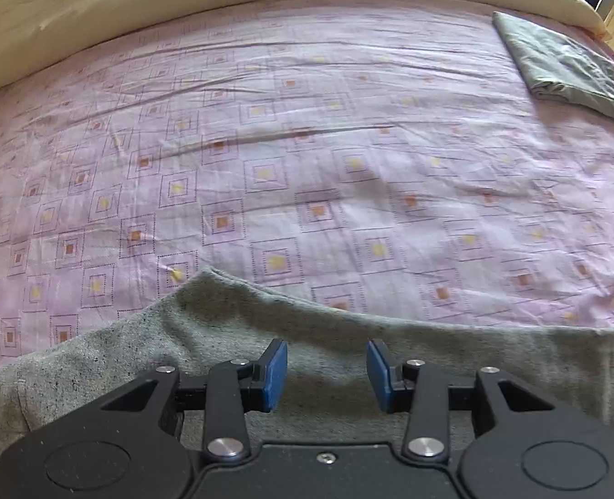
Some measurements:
Q: Estimate how far from the lens pixel [590, 236] is.
Options: 136 millimeters | 530 millimeters | 269 millimeters
A: 269 millimeters
Q: Does the camera see the pink sheet seen at [324, 175] from a shorter distance than the folded grey cloth seen at [569, 74]?
Options: Yes | No
A: Yes
Q: Need to know if pixel [41, 252] is further from the camera than pixel [341, 365].
Options: Yes | No
A: Yes
Q: How far does the camera sit from pixel [534, 39]?
Options: 399 millimeters | 652 millimeters
A: 399 millimeters
Q: Please report the distance between the lens and pixel [465, 273].
Options: 258 millimeters | 456 millimeters
A: 258 millimeters
Q: Farther one, pixel [335, 423] or pixel [488, 258]?
Options: pixel [488, 258] | pixel [335, 423]
A: pixel [488, 258]
